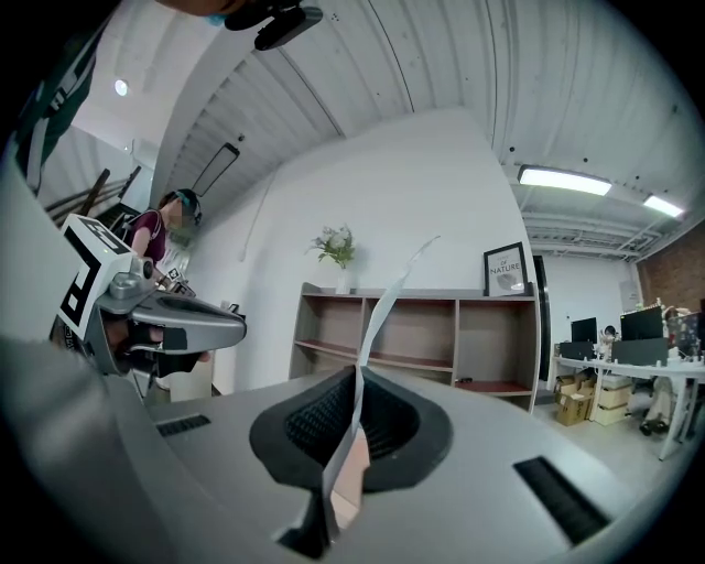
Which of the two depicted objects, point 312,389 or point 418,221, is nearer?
point 312,389

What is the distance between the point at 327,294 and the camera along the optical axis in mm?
703

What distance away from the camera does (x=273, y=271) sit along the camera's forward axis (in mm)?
1149

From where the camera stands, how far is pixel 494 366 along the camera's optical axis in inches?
18.59

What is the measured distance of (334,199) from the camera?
3.571 ft

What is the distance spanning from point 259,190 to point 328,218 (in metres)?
1.561

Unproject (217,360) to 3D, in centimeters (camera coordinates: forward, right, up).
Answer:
(123.3, -131.4, -73.9)

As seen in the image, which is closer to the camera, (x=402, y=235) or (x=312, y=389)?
(x=312, y=389)

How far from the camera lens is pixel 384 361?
1.737ft

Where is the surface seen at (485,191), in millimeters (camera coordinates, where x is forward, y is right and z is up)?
(655, 655, 467)

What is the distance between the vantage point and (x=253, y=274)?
1.267 metres

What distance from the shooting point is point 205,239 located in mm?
2548

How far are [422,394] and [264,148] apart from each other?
103.17 inches

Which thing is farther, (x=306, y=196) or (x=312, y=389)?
(x=306, y=196)

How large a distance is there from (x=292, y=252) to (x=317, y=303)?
478 millimetres

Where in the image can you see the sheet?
[380,320]

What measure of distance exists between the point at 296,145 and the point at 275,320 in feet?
6.579

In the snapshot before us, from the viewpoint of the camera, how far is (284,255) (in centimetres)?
114.5
